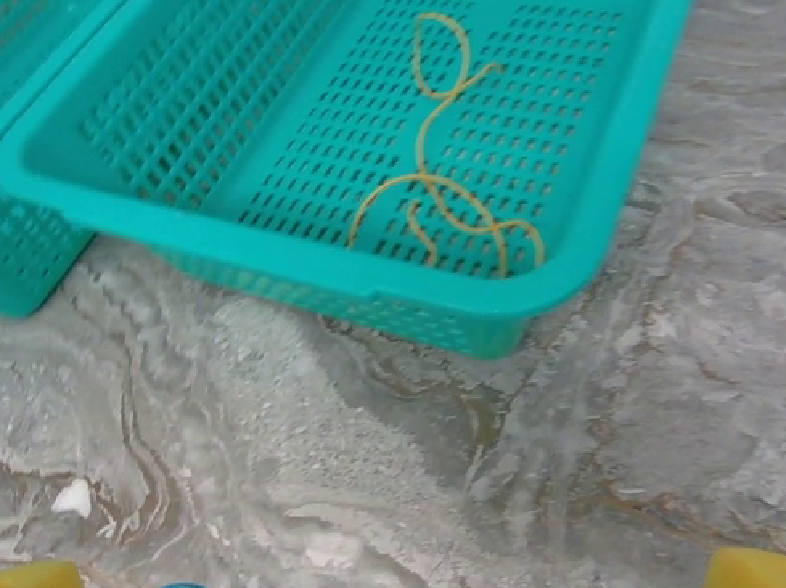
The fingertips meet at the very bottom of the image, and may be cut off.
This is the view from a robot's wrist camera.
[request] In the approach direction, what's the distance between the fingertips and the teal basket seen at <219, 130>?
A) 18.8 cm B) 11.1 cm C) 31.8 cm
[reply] C
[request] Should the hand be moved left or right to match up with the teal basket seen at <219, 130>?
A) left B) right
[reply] A
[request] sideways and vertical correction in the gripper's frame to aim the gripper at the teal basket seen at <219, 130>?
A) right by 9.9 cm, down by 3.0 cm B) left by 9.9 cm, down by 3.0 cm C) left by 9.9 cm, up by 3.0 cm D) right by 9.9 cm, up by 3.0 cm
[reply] C
